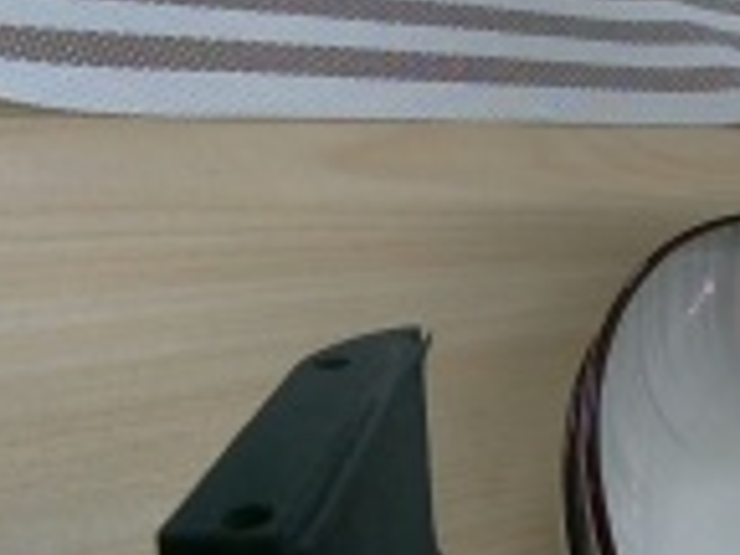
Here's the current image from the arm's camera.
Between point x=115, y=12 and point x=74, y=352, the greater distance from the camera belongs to point x=115, y=12.
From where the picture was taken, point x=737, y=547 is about 20.2 centimeters away.
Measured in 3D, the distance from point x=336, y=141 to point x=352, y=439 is 17.5 centimeters.
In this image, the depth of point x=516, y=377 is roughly 22.2 centimeters.
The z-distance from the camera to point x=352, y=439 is 8.2 centimeters.
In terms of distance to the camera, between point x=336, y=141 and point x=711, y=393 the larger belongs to point x=336, y=141.
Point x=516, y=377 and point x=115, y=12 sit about 11.4 centimeters from each other.
